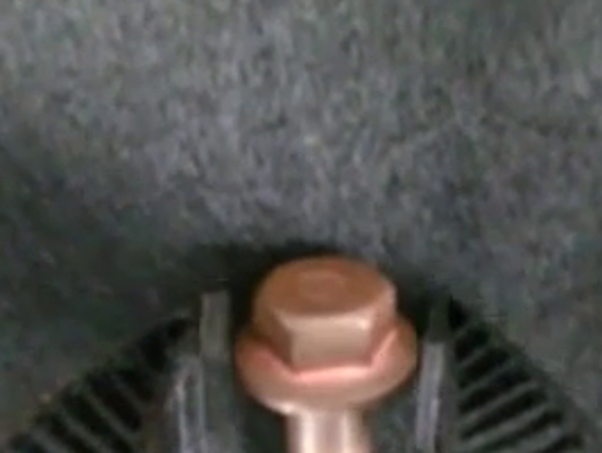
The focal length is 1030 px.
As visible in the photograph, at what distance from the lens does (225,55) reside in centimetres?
11.7

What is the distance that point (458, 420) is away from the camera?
0.340 feet

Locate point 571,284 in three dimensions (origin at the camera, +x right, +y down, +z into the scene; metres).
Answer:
(0.035, 0.007, 0.133)

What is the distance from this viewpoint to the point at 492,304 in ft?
0.439

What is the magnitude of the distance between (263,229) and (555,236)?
0.037 meters

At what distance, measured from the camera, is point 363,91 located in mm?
120

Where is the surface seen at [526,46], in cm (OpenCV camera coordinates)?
(2.6, -2.1, 11.8)

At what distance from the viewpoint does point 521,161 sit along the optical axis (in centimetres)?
12.5

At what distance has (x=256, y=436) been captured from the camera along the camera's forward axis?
5.42 inches

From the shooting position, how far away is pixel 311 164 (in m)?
0.124

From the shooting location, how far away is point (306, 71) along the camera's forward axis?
119 mm

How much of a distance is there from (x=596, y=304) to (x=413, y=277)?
0.024 m

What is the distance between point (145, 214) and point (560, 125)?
2.00 inches

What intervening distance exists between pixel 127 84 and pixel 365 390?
44 millimetres

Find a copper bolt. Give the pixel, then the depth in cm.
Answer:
(320,327), 11.6 cm
